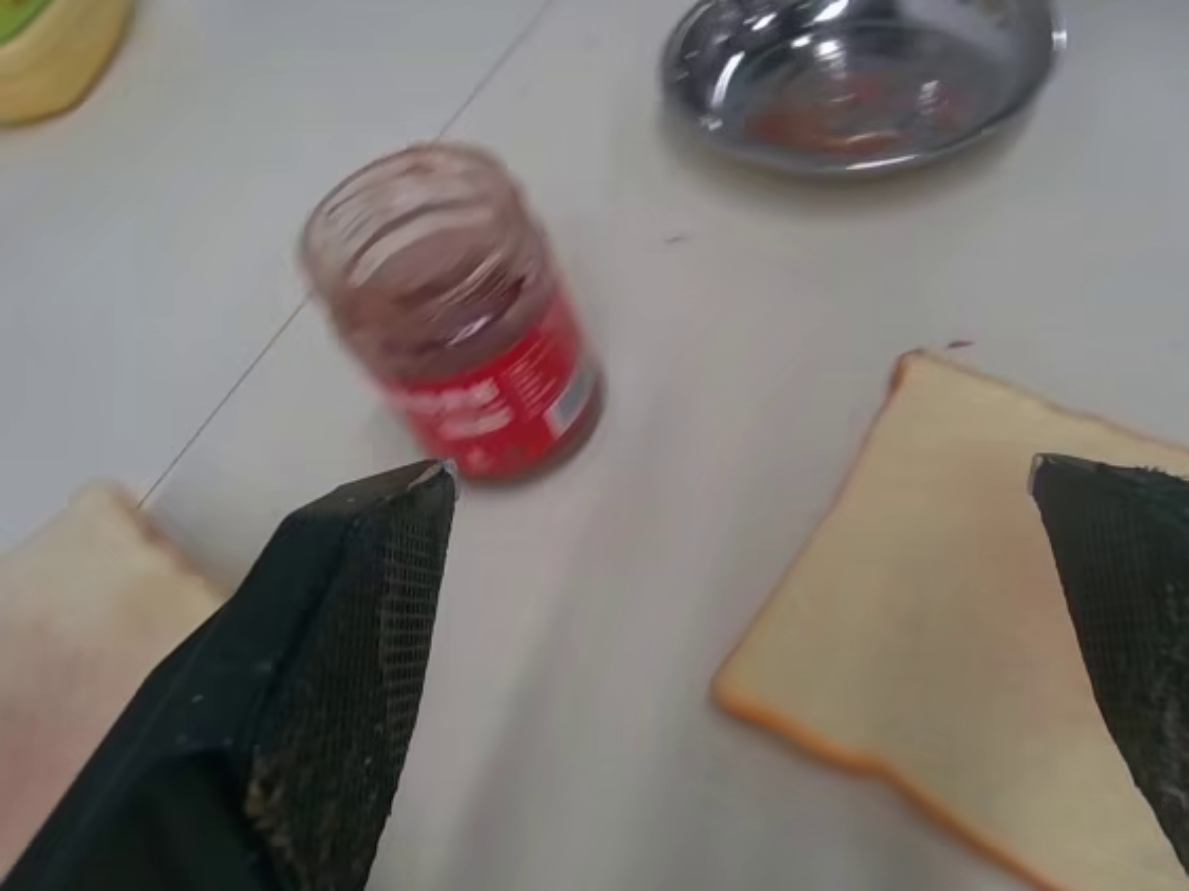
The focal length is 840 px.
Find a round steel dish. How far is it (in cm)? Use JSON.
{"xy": [853, 58], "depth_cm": 32.6}
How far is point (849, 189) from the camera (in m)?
0.289
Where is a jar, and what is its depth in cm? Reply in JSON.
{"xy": [426, 257], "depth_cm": 19.4}
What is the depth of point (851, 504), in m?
0.203
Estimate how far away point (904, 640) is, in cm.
18.2
